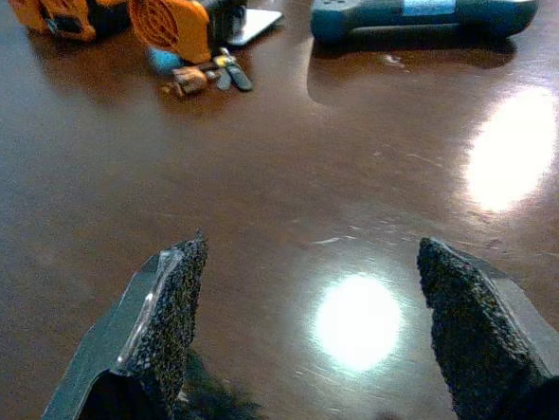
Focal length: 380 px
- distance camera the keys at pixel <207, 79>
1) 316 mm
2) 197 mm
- 1
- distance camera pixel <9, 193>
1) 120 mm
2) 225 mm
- 2
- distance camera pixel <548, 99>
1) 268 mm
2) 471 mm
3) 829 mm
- 1
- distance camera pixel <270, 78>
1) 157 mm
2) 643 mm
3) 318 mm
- 3
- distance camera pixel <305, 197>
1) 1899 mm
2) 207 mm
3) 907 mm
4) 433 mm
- 2
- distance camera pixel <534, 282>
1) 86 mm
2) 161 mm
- 2
